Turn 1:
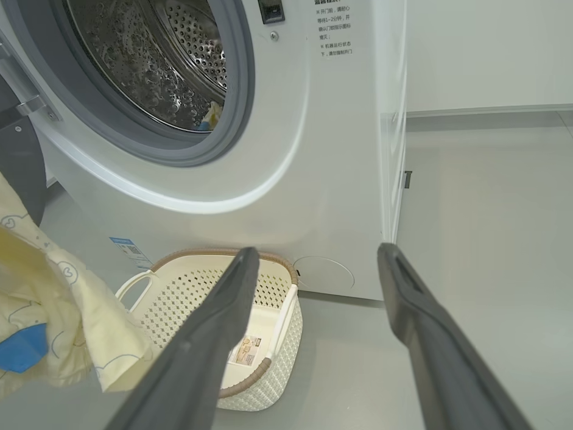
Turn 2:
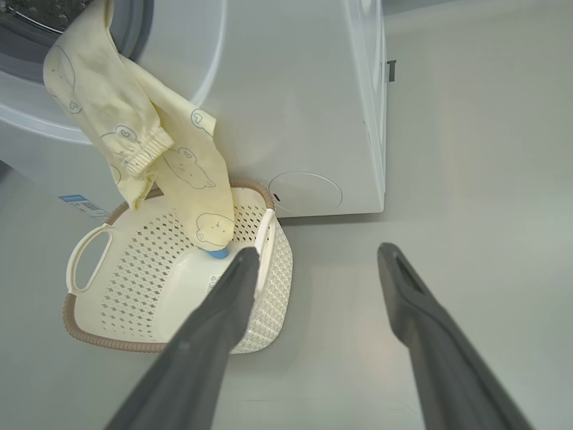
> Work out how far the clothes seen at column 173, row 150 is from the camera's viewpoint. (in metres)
0.385
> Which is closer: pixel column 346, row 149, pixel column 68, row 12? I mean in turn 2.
pixel column 346, row 149
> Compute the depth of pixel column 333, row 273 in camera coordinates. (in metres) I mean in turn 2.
0.449
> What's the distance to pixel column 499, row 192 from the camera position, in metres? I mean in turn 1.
0.661
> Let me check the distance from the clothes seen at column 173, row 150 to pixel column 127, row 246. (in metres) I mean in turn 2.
0.211
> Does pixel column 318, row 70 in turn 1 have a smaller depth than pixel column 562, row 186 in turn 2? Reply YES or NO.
YES
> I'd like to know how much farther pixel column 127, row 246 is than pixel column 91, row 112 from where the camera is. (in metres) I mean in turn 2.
0.170
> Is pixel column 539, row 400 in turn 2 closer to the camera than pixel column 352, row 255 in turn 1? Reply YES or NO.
YES
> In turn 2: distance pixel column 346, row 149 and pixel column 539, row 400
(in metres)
0.344
